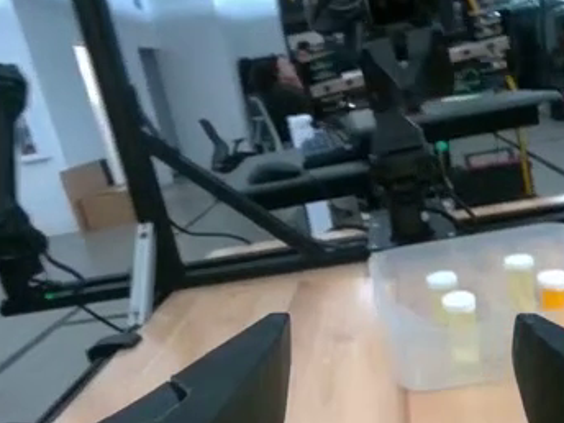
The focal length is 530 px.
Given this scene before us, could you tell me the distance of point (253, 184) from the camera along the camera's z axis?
1186 millimetres

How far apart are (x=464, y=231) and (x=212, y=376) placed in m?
0.699

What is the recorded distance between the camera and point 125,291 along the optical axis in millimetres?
826

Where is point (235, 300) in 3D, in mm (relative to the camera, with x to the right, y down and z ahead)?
(-59, 120, 719)

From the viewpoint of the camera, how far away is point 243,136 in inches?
204.18

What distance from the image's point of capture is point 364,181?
110.1cm

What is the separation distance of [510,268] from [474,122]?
2.385 feet

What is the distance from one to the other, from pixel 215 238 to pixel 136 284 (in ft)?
0.593

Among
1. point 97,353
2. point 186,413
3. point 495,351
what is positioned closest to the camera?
point 186,413

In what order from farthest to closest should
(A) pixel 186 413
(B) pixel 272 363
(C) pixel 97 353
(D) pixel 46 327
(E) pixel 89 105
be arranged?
(E) pixel 89 105 > (D) pixel 46 327 > (C) pixel 97 353 > (B) pixel 272 363 > (A) pixel 186 413

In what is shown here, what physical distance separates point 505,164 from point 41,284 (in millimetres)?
1918

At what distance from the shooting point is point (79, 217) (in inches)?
203.28

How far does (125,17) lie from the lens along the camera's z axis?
16.877ft

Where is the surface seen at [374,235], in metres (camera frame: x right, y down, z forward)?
(0.138, 0.035, 0.772)

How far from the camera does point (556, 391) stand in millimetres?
81

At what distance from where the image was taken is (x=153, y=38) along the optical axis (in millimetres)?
5145

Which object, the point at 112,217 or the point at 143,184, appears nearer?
the point at 143,184

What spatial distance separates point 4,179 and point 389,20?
0.617 metres

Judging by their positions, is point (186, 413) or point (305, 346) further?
point (305, 346)

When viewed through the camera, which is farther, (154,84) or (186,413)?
(154,84)

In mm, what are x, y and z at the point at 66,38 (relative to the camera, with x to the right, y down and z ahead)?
(-1969, -1600, 5370)

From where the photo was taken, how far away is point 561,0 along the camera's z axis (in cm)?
442.2

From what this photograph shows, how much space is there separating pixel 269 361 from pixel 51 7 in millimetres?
5881
